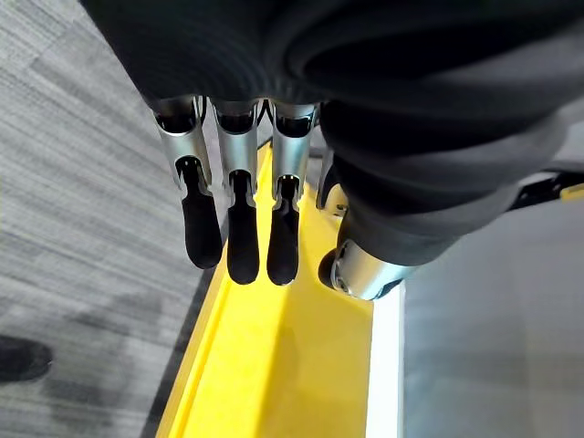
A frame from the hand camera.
Give the depth of the surface at (248, 324) relative to the camera. [cm]
Answer:
about 47.6 centimeters
Find the depth of the surface at (120, 217). [cm]
Answer:
about 57.8 centimeters
How much distance separates the camera from the surface at (92, 319) in cm?
Answer:
about 51.0 centimeters
If I drew a straight line from the surface at (244, 341) to the surface at (172, 72), how long would it be in cm?
Answer:
about 45.5 centimeters
Is it the case that the surface at (244, 341) lies farther from the camera than the surface at (172, 72)? Yes or no?
Answer:
yes
how far apart the surface at (248, 324) and the surface at (120, 217)
[cm]
Answer:
about 35.7 centimeters
Estimate how far from the lens the surface at (507, 72) is. [cm]
Answer:
about 4.7 centimeters
I want to know how far the surface at (299, 346) is from the camera. [cm]
Answer:
about 53.0 centimeters
